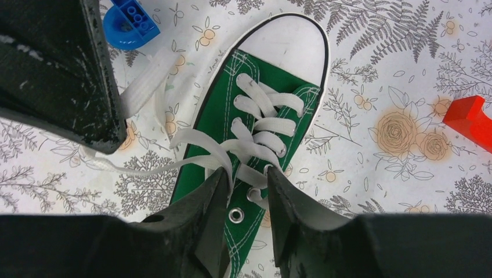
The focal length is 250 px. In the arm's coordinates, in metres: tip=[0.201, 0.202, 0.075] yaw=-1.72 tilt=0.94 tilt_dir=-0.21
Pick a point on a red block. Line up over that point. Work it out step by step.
Red block: pixel (472, 118)
Going straight down, the gripper lands at: (246, 172)
Offset right in the image: about 0.204 m
Offset up in the image: about 0.043 m
Image right, in the arm's axes = (cos(yaw), sin(yaw)) = (cos(-1.72), sin(-1.72)) = (-0.149, -0.989)
Image up, in the arm's axes = (-sin(yaw), cos(yaw)) = (0.989, -0.149)
Move = offset right * image right + offset up * image up = 0.204 * (-0.149, -0.989) + 0.043 * (0.989, -0.149) = (0.012, -0.208) m
New position = tip + move = (0.201, 0.202) + (0.012, -0.208) = (0.213, -0.006) m
Distance to move = sqrt(0.012^2 + (-0.208)^2) = 0.208 m
Already lined up (within 0.02 m)? 0.208 >= 0.02, so no
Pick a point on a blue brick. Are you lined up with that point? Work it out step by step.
Blue brick: pixel (130, 20)
Going straight down, the gripper lands at: (246, 172)
Offset right in the image: about -0.091 m
Offset up in the image: about 0.121 m
Image right, in the arm's axes = (cos(yaw), sin(yaw)) = (cos(-1.72), sin(-1.72)) = (-0.149, -0.989)
Image up, in the arm's axes = (-sin(yaw), cos(yaw)) = (0.989, -0.149)
Move = offset right * image right + offset up * image up = -0.091 * (-0.149, -0.989) + 0.121 * (0.989, -0.149) = (0.133, 0.072) m
New position = tip + move = (0.201, 0.202) + (0.133, 0.072) = (0.334, 0.274) m
Distance to move = sqrt(0.133^2 + 0.072^2) = 0.151 m
Lined up (within 0.02 m)? 0.151 >= 0.02, so no
